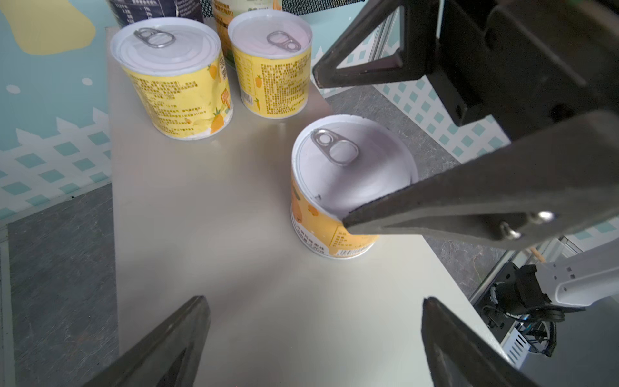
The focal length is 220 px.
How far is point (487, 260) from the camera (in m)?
0.551
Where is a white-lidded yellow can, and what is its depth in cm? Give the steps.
Position in the image: (269, 34)
Edges: (237, 70), (311, 55)
Size in pixels = sqrt((311 - 237)**2 + (70 - 55)**2) = 76 px
Physical size ~ 6.8 cm
Depth = focal length * physical size / size in pixels = 220 * 6.8 / 76 = 19.7 cm
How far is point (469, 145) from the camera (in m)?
0.725
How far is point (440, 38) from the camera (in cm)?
13.2
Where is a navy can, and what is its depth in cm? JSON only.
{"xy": [125, 16], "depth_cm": 18.0}
